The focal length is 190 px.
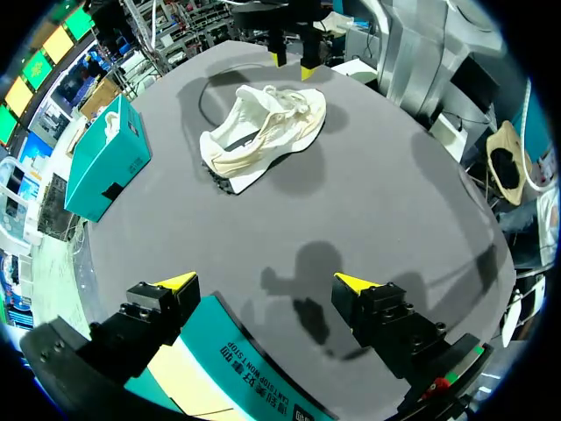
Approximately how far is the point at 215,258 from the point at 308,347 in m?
0.222

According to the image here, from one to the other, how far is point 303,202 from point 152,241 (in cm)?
32.7

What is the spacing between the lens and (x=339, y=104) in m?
0.387

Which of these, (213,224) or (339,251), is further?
(213,224)

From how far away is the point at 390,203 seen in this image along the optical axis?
29.3 cm

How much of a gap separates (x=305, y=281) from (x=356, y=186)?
189 mm

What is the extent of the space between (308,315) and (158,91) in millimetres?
969

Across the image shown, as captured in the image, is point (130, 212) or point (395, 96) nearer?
point (130, 212)

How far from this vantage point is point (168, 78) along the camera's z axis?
625 mm

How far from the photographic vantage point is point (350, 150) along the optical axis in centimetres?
34.0

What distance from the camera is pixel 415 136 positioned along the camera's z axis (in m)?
0.329

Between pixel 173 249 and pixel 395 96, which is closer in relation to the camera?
pixel 173 249

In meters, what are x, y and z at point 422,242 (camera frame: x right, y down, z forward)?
(0.273, 0.060, 0.259)

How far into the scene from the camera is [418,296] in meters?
0.228

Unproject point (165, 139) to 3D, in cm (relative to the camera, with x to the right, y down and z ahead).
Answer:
(-31.4, -20.1, 44.1)

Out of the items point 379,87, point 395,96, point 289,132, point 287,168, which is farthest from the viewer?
point 379,87

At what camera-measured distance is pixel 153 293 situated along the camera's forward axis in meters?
0.062

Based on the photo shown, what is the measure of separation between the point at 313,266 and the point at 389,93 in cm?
78.4

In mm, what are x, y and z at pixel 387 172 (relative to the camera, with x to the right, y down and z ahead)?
(222, -74, 313)

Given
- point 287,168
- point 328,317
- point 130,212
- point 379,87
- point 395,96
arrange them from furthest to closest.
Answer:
point 379,87 > point 395,96 > point 130,212 > point 287,168 > point 328,317

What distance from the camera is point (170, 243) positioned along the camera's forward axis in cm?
33.1

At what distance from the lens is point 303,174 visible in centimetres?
33.7

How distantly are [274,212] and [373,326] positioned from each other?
269 millimetres
